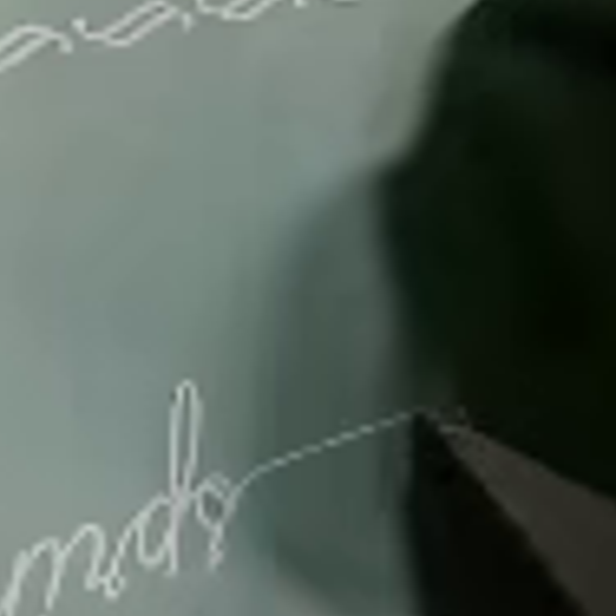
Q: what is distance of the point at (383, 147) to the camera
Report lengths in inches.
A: It's 16.8 in away.
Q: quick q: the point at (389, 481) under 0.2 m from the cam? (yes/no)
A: No
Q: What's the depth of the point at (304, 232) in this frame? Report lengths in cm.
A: It's 41.0 cm away.
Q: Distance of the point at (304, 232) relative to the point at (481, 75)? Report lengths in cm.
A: Around 6.7 cm.
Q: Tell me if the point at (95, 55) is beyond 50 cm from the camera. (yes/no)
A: No
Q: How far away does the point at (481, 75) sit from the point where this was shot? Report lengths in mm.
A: I'd estimate 430 mm.
